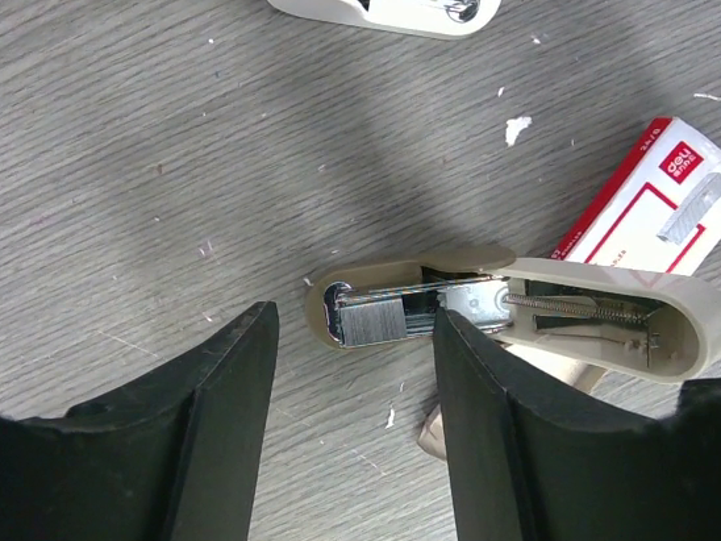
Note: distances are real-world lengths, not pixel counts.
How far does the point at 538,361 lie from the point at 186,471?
0.138 m

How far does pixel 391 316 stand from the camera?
0.157 metres

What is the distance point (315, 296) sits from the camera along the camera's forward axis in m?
0.166

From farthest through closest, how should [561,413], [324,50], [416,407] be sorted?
[416,407] → [324,50] → [561,413]

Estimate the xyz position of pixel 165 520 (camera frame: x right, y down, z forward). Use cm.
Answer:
(-2.5, 3.2, 6.7)

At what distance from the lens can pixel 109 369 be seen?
0.558 feet

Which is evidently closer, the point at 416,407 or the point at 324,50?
the point at 324,50

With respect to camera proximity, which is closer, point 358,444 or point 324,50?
point 324,50

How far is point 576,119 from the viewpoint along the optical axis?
164mm

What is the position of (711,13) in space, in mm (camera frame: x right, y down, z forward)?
(111, -81, 159)

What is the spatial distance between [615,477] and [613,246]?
0.129m

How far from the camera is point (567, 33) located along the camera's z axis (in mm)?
157

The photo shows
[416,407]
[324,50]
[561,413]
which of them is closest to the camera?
[561,413]

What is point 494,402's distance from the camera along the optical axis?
8.4 cm

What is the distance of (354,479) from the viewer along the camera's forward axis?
0.187 m

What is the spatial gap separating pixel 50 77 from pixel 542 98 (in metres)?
0.149

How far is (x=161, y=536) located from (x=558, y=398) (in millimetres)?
62

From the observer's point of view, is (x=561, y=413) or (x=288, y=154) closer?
(x=561, y=413)

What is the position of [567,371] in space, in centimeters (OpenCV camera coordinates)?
(7.2, 3.5, 18.1)

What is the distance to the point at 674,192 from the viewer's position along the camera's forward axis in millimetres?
159

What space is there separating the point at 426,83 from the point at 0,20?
12.5 centimetres

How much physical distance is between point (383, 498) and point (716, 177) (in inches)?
6.07

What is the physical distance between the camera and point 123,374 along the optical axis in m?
0.171
